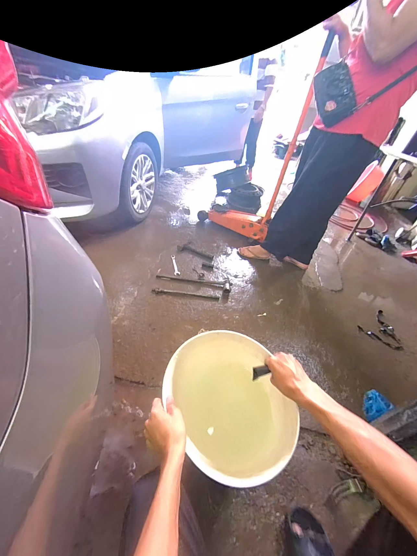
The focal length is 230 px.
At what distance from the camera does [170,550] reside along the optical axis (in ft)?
1.060

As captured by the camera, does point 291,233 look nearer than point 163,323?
No

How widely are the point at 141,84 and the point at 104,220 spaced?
831 mm

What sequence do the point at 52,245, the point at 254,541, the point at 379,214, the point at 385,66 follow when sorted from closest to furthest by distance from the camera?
the point at 52,245
the point at 254,541
the point at 385,66
the point at 379,214

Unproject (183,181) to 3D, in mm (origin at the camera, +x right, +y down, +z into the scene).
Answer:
(-277, -1068, 2507)

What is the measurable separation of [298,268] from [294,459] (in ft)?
3.668

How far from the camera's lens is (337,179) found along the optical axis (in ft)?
3.695

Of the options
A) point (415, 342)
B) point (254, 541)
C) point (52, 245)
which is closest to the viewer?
point (52, 245)

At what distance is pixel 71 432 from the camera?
31.2 cm

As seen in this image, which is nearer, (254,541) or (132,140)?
(254,541)

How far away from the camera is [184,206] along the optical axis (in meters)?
2.100

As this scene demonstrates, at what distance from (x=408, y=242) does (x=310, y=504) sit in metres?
2.182

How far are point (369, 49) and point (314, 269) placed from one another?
3.529 ft

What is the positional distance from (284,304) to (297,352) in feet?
0.986

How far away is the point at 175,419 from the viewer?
48.6 cm

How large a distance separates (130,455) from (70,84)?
1.507 m

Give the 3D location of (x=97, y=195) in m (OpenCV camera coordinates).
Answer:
(-0.626, -0.465, 1.280)

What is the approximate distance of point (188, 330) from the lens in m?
1.072

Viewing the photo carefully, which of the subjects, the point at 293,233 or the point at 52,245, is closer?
the point at 52,245

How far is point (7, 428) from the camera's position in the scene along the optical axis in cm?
15.4

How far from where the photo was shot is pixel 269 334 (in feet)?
3.652

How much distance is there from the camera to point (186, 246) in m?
1.564

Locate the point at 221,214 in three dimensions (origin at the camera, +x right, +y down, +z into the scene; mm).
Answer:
(105, -523, 1864)
